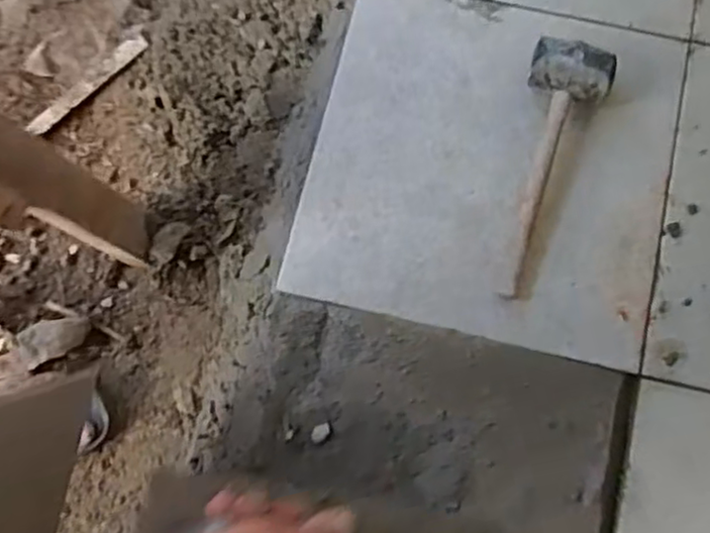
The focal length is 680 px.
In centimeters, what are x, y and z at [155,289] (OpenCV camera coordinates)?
(-23.9, 2.8, 83.4)

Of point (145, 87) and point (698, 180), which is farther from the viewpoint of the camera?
point (145, 87)

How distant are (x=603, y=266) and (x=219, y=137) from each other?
486mm

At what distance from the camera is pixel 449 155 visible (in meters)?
0.768

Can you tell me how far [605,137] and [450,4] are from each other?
0.822 ft

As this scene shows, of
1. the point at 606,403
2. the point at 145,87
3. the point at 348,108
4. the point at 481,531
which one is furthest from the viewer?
the point at 145,87

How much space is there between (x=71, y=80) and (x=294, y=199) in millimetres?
363

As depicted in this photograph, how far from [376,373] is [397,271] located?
0.113m

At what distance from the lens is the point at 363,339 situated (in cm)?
73.2

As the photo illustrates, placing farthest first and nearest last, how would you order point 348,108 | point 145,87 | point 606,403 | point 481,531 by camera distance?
1. point 145,87
2. point 348,108
3. point 606,403
4. point 481,531

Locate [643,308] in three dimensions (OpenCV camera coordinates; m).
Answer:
(0.313, 0.046, 0.715)

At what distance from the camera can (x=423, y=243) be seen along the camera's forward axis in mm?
742

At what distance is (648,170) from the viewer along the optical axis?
74.6 centimetres

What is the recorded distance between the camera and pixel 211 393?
2.589 ft

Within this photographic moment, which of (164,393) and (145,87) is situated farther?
(145,87)

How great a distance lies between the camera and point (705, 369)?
27.54 inches

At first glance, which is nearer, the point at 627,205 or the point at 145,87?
the point at 627,205

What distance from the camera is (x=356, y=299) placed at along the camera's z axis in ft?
2.426

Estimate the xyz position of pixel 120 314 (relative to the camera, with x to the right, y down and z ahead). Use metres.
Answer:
(-0.280, 0.057, 0.830)

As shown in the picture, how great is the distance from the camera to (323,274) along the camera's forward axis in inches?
29.59

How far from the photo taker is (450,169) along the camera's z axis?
0.761 metres

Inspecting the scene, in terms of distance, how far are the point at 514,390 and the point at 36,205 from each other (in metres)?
0.508

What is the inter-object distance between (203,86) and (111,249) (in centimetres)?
23.6
